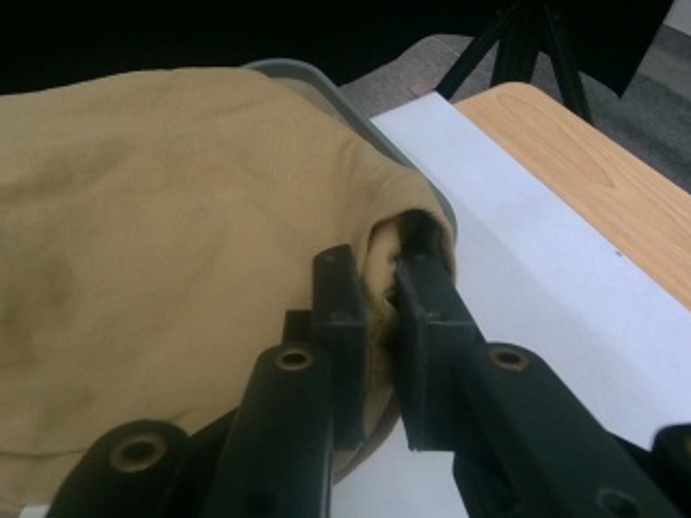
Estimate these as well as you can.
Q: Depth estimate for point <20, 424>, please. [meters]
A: 0.120m
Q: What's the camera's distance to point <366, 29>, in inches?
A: 46.7in
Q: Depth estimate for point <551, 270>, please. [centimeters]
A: 29.5cm
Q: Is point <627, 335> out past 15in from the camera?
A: no
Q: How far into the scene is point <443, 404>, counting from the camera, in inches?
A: 3.0in
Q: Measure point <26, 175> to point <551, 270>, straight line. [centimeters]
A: 27.8cm
